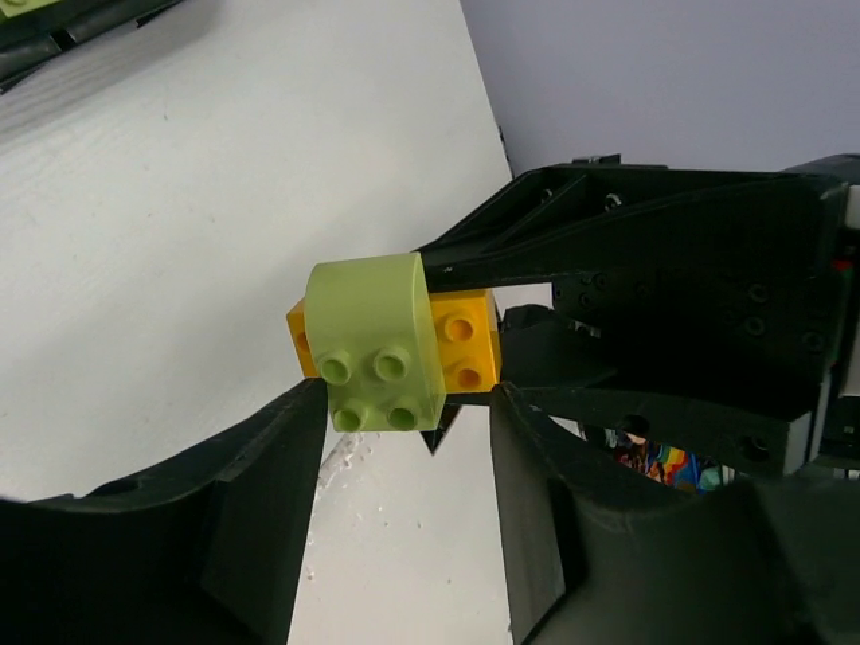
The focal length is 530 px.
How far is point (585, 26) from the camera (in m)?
0.57
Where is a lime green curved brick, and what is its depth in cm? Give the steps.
Location: (368, 319)
Opposite edges: (357, 260), (389, 429)
Size in pixels = √((389 - 357)² + (429 - 260)²) = 172 px
True size ≈ 4.9 cm
Distance = focal length × true size / size in pixels = 530 × 4.9 / 172 = 15.1 cm
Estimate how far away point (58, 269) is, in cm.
28.6
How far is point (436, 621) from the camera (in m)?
0.63
